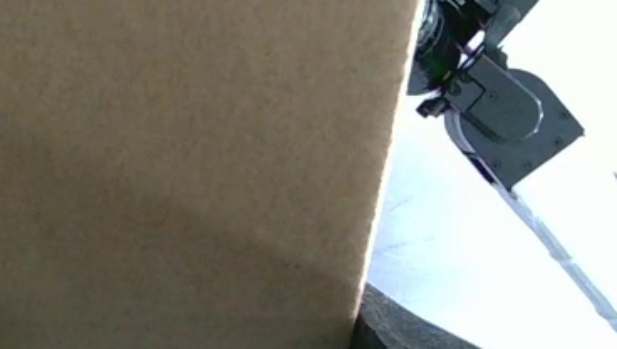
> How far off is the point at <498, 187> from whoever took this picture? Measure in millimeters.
499mm
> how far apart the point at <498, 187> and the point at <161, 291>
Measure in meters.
0.422m
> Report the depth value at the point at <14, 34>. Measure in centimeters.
7.5cm
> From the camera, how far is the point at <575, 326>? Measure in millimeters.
803mm
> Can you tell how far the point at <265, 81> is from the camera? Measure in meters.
0.083m
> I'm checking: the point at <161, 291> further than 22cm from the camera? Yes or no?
no
